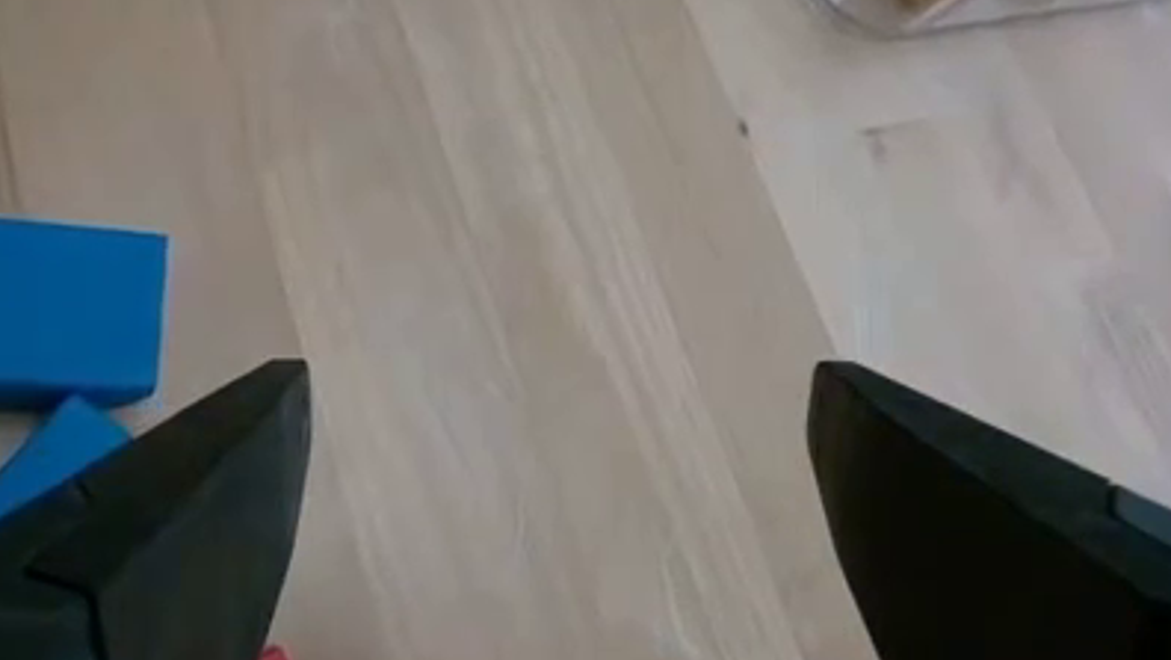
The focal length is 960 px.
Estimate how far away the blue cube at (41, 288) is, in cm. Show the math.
Actual size: about 3.1 cm
Edge pixels: (31, 407), (47, 224)
Size in the image = sqrt((47 - 31)^2 + (407 - 224)^2) = 184 px
Distance from the camera = focal length * actual size / size in the image = 960 * 3.1 / 184 = 16.2 cm
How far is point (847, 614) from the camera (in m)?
0.224
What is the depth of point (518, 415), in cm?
21.1
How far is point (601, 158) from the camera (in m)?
0.248
